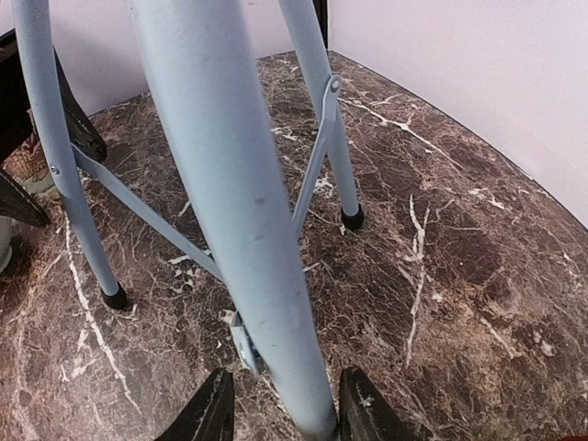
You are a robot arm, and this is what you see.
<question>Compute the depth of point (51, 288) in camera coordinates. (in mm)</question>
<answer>246</answer>
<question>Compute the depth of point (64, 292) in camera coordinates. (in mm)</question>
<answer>243</answer>
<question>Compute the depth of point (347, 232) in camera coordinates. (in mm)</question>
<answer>271</answer>
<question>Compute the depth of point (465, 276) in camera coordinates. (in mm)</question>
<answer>231</answer>
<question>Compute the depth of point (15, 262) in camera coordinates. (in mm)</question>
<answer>270</answer>
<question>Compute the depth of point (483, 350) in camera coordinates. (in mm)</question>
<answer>187</answer>
